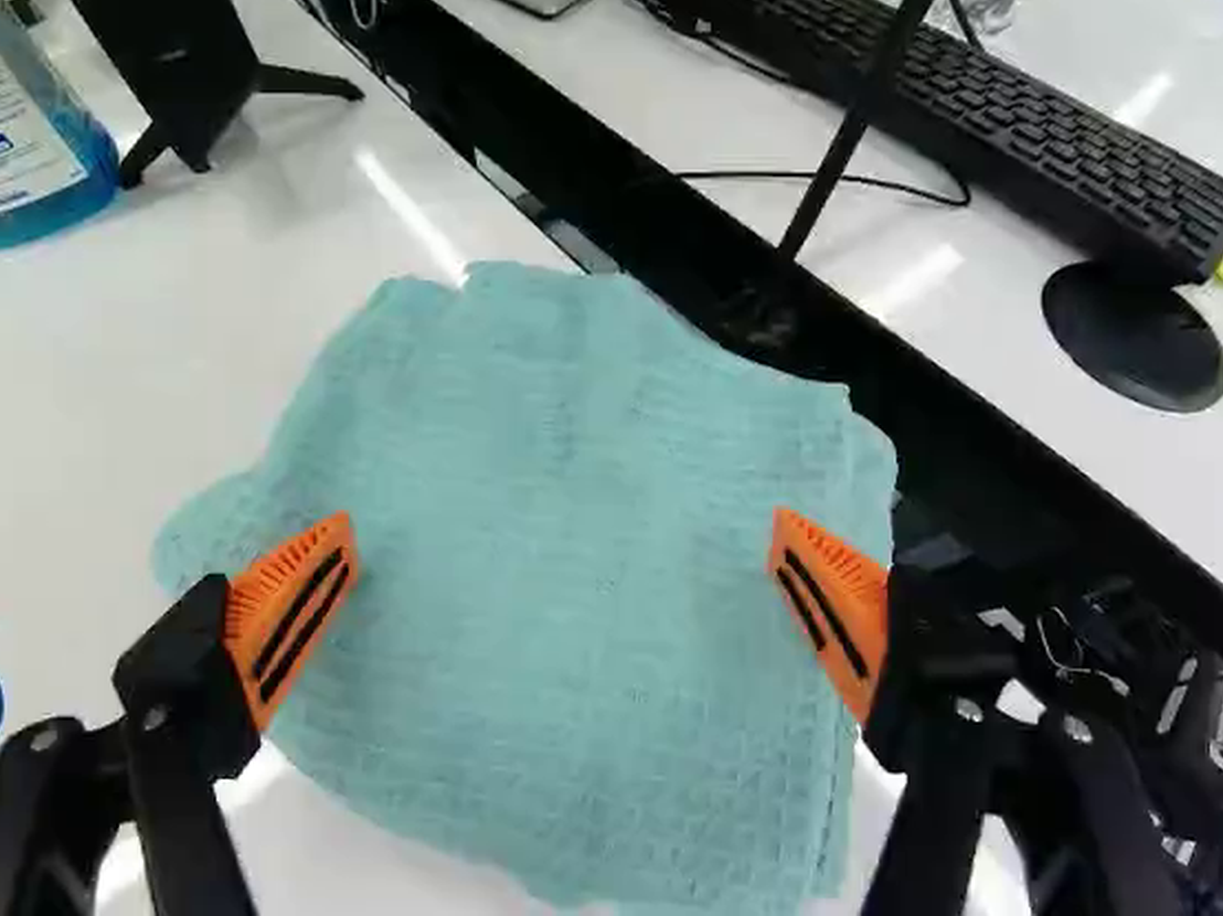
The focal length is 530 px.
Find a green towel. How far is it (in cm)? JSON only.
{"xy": [566, 685], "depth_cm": 16.4}
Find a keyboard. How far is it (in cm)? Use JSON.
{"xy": [1149, 210], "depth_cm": 25.7}
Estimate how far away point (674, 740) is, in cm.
15.6
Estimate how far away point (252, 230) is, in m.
0.294
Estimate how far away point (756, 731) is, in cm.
15.7
